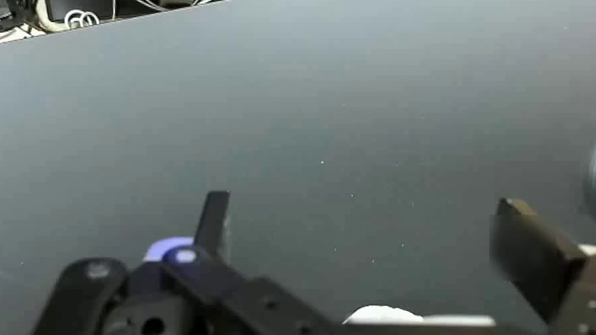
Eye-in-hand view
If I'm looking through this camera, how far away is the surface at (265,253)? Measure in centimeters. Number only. 60.6
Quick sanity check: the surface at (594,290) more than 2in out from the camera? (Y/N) Y.
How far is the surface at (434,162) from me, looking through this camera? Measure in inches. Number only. 25.7
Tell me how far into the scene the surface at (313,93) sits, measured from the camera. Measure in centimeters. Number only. 59.1
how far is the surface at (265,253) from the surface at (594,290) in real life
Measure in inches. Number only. 20.5
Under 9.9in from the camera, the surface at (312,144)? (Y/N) N.
